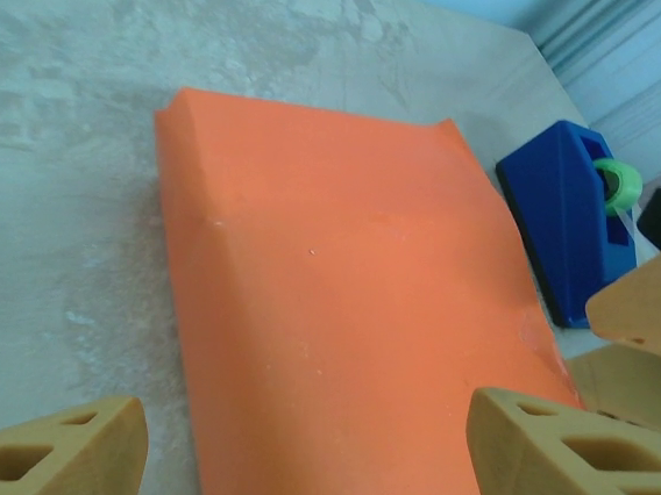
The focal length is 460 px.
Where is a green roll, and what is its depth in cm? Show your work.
Location: (623, 181)
Edge pixels: (614, 160), (627, 210)
Size in pixels = sqrt((627 - 614)^2 + (210 - 160)^2) = 52 px
Actual size: about 3.8 cm
Depth = focal length * actual size / size in pixels = 460 * 3.8 / 52 = 33.6 cm
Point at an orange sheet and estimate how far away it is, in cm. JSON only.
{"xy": [352, 280], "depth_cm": 16.0}
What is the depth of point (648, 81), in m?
0.582
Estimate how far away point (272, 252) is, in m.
0.151
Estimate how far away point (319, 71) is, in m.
0.335
